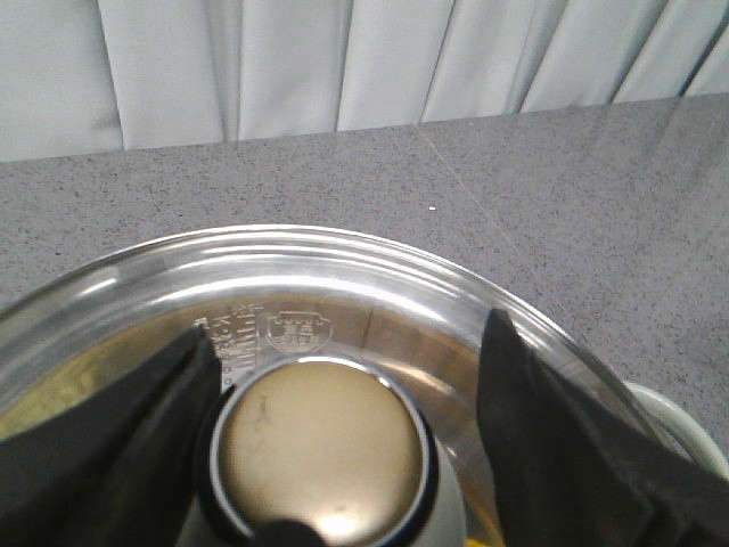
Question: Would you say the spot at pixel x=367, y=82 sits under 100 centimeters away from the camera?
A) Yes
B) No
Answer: A

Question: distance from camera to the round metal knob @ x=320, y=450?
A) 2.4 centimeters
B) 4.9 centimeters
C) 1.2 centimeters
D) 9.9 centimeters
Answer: D

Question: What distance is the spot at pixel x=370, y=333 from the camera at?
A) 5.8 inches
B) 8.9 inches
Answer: B

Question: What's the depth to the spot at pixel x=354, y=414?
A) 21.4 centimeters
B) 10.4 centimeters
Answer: B

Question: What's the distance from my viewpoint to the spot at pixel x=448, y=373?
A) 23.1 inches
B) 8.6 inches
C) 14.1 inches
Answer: B

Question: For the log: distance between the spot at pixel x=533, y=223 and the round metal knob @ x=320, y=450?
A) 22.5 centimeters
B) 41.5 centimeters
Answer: B

